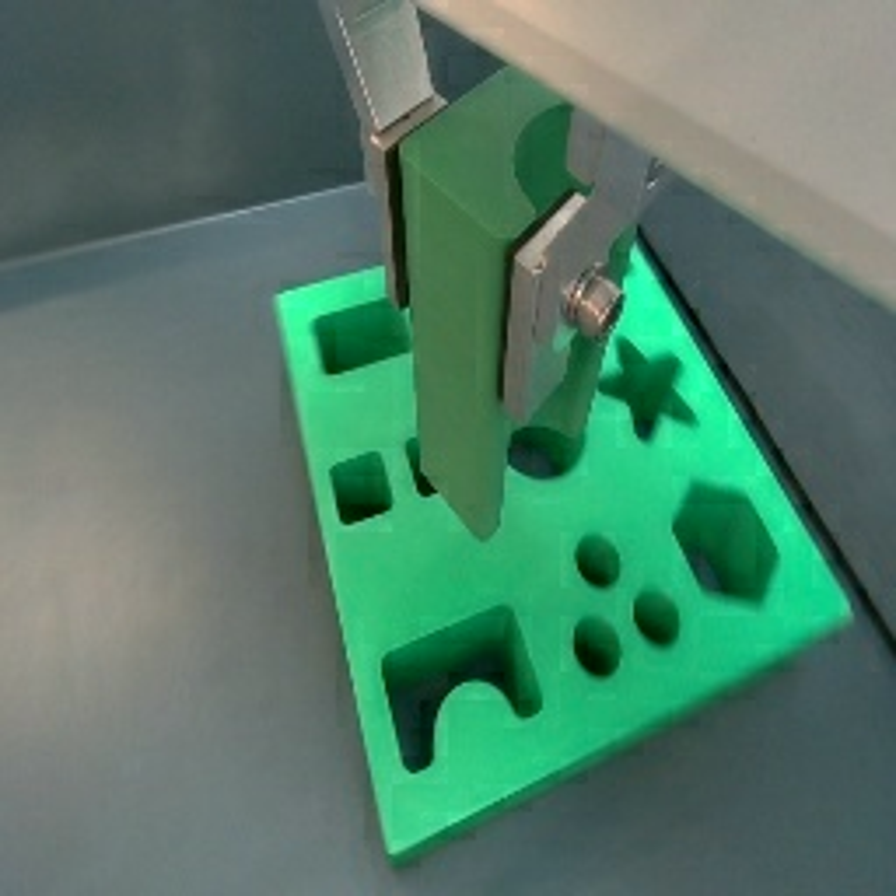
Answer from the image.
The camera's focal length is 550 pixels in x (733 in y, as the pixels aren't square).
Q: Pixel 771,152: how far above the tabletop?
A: 24.6 cm
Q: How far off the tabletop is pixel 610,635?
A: 4.6 cm
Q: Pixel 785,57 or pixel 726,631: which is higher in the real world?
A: pixel 785,57
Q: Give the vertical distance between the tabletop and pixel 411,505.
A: 4.9 cm
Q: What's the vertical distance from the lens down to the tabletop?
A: 28.2 cm
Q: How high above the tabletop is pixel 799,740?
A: 0.0 cm
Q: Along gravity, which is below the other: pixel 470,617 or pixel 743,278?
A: pixel 743,278
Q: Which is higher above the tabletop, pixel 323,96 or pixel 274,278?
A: pixel 323,96
